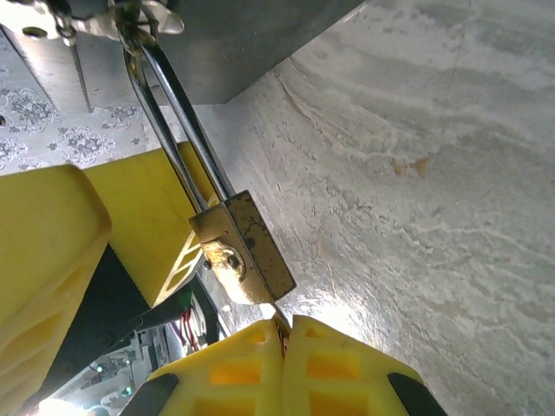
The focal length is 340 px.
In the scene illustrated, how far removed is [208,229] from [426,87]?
0.06 m

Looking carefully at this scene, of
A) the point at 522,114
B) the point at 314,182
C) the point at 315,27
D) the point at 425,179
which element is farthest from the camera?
the point at 314,182

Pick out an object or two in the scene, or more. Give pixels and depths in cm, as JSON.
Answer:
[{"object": "thin key", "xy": [278, 321], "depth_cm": 8.7}]

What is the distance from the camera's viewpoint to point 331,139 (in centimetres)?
11.3

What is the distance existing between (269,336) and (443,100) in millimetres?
67

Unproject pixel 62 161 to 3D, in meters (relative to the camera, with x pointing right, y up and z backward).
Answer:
(-0.352, 0.074, -0.543)

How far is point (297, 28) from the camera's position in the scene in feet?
0.35

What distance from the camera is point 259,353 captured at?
0.07m

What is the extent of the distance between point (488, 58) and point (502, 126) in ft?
0.04

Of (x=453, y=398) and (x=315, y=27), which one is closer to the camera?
(x=453, y=398)

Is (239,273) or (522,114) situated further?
(239,273)

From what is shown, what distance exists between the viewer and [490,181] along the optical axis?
0.223 ft

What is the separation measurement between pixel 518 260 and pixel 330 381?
0.04 meters

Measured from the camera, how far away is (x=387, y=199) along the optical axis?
9.4 centimetres

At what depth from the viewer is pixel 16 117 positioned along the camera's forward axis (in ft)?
1.64

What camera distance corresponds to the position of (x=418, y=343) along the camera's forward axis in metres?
0.09

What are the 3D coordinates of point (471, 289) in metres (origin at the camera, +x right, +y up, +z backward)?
(0.043, -0.018, -0.075)

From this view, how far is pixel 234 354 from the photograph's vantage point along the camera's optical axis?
0.07m
